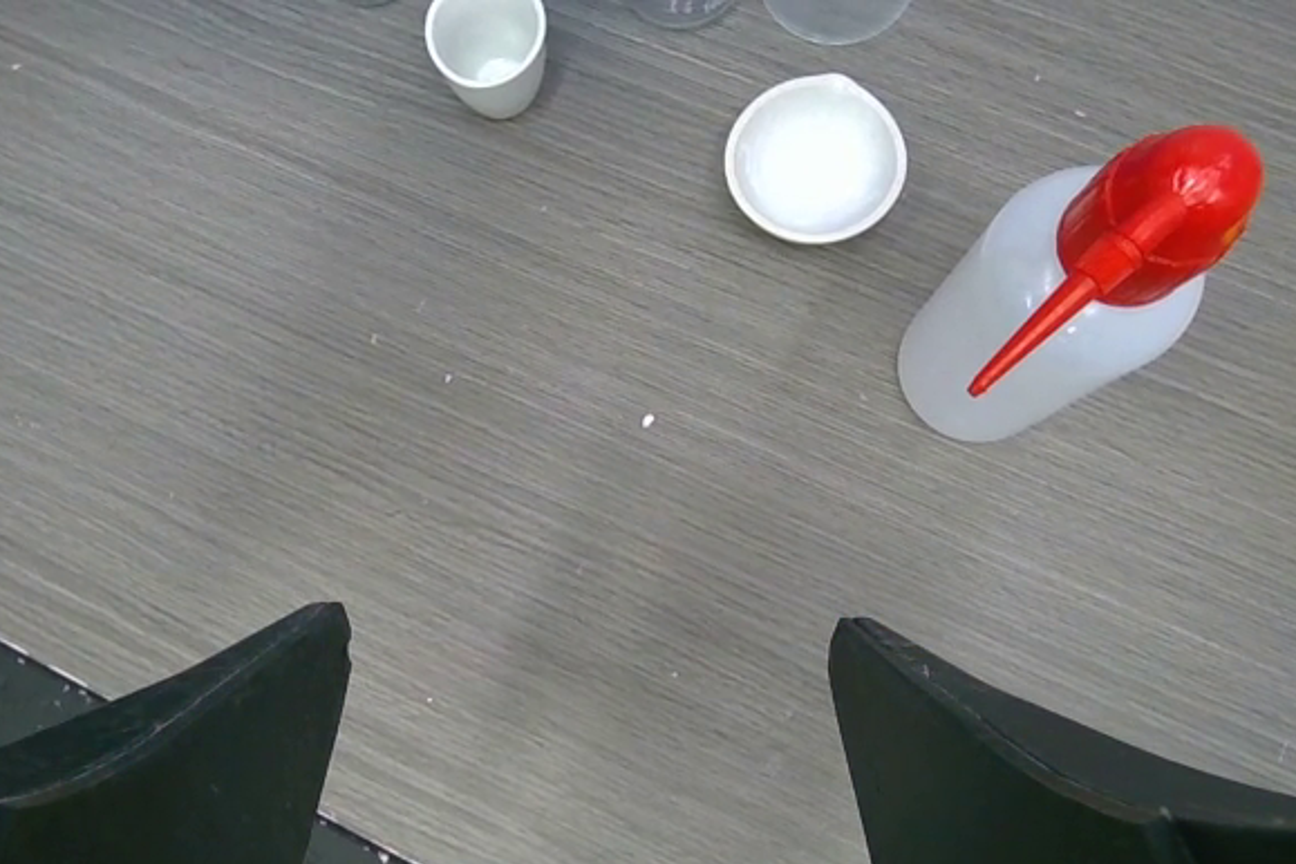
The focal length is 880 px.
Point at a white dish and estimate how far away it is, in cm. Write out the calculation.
Location: (813, 146)
Opposite edges: (754, 100), (876, 222)
Span in pixels = sqrt((876 - 754)**2 + (222 - 100)**2) = 173 px
Actual span ~ 6.5 cm
Depth = focal length * actual span / span in pixels = 880 * 6.5 / 173 = 33.1 cm
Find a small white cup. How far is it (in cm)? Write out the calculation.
Location: (486, 43)
Opposite edges: (433, 60), (545, 60)
Span in pixels = 545 - 433 = 112 px
Actual span ~ 4.2 cm
Depth = focal length * actual span / span in pixels = 880 * 4.2 / 112 = 33.0 cm
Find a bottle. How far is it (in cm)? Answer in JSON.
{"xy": [1077, 289], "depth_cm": 19.1}
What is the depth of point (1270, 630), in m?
0.313
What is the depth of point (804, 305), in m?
0.337
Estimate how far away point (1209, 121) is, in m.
0.332
